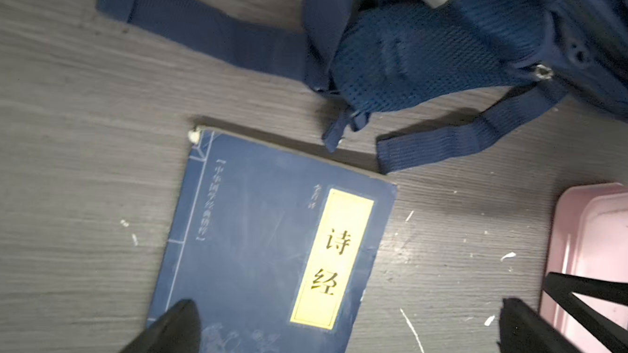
> Seen from the wrist camera, if the gripper carried a box over to the navy book, which way would the gripper move, left or right?
(a) left
(b) right
(a)
> Splitting the image down the middle and listing items per half, on which half's list, right or left, does the pink pencil case @ x=595, y=250 not appear?
(a) left
(b) right
(a)
> Swinging the camera to the left, is the pink pencil case @ x=595, y=250 lost from view later or earlier than the middle of the current shot?
(a) earlier
(b) later
(a)
